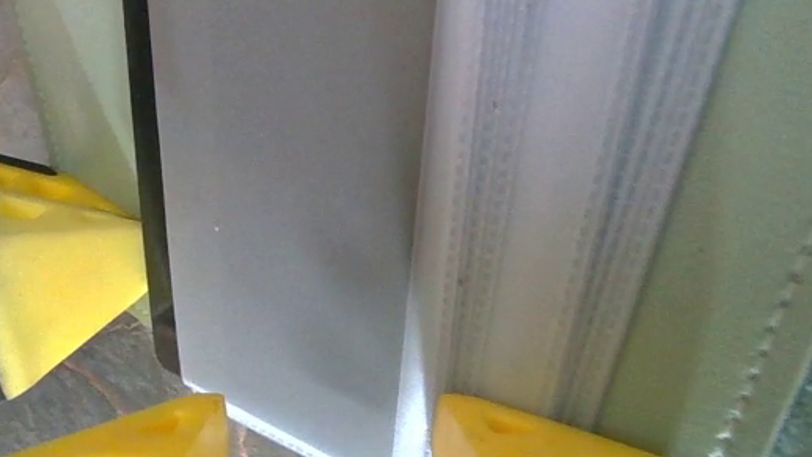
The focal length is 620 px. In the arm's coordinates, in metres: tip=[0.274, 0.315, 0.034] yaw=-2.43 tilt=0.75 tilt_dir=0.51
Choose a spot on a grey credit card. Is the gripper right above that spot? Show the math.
Grey credit card: pixel (294, 164)
Where the gripper would land: (353, 407)
Error right in the image ≈ -0.009 m
Error up in the image ≈ 0.039 m
Image right, in the arm's axes = (cos(yaw), sin(yaw)) = (cos(-2.43), sin(-2.43)) = (-0.757, -0.653)
Image up, in the arm's axes = (-sin(yaw), cos(yaw)) = (0.653, -0.757)
Move = error right · image right + error up · image up = -0.009 · (-0.757, -0.653) + 0.039 · (0.653, -0.757) = (0.032, -0.024) m
Goal = tip + move = (0.274, 0.315) + (0.032, -0.024) = (0.306, 0.291) m
Distance to move = √(0.032² + (-0.024)²) = 0.040 m
Lined up (within 0.02 m)? 0.040 ≥ 0.02, so no
